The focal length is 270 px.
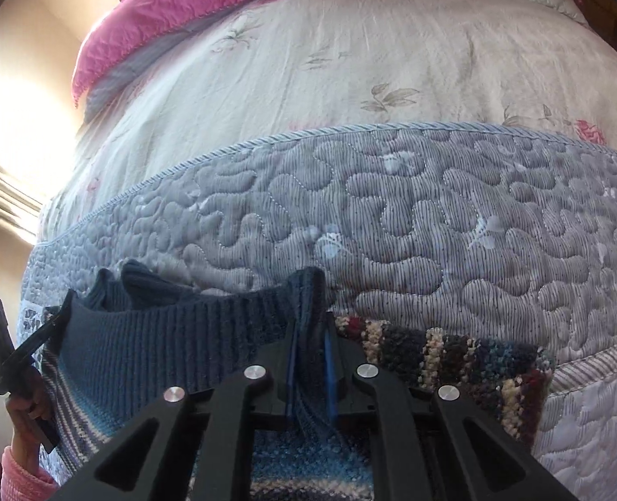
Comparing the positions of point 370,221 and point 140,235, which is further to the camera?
point 140,235

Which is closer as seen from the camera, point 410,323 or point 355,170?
point 410,323

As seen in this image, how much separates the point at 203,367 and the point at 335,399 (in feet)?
0.286

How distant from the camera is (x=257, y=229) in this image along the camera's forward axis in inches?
6.15

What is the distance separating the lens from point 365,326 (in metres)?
0.111

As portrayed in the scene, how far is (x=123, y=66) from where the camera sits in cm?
43.0

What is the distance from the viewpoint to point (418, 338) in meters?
0.100

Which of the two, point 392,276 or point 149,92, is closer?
point 392,276

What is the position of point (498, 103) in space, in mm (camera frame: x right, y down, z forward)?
(157, -122, 151)

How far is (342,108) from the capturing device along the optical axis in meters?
0.185

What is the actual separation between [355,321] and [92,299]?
28.2 cm

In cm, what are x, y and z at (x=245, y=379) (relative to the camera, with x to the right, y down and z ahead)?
(-1.9, 3.8, 6.9)

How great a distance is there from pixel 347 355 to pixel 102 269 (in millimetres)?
279

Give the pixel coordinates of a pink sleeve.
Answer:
(23, 480)

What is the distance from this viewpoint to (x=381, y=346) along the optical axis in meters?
0.105

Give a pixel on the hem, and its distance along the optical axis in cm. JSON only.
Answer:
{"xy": [174, 339], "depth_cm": 13.5}

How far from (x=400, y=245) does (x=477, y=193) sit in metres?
0.056

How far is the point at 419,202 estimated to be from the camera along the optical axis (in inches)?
5.15

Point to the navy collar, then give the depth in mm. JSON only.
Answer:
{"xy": [139, 283], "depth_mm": 149}

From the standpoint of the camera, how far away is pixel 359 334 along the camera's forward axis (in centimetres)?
11.0
